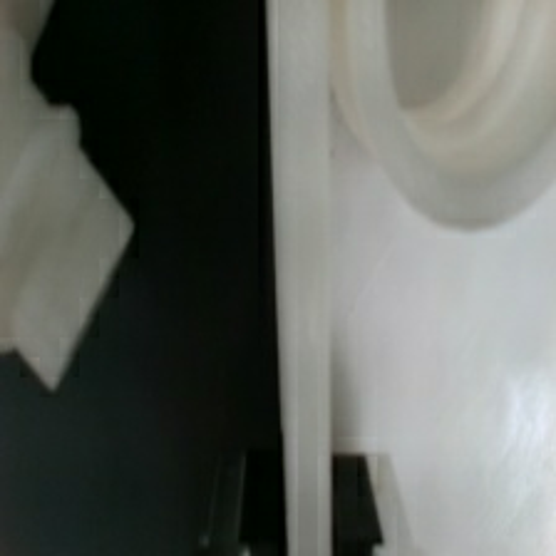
Prompt: 100 millimetres — is the surface at (167, 381) closer than that to the camera? Reply YES or NO.
Response: YES

Prompt: Give me the depth of the surface at (6, 400).
Response: It's roughly 86 millimetres from the lens.

Prompt: At what distance from the camera does the surface at (438, 237) appear?
Response: 83 millimetres or so.

Prompt: What's the distance to the surface at (21, 400) from the camera position?
Response: Maybe 87 millimetres.

Prompt: Camera distance of the surface at (492, 500)?
Response: I'd say 96 millimetres.

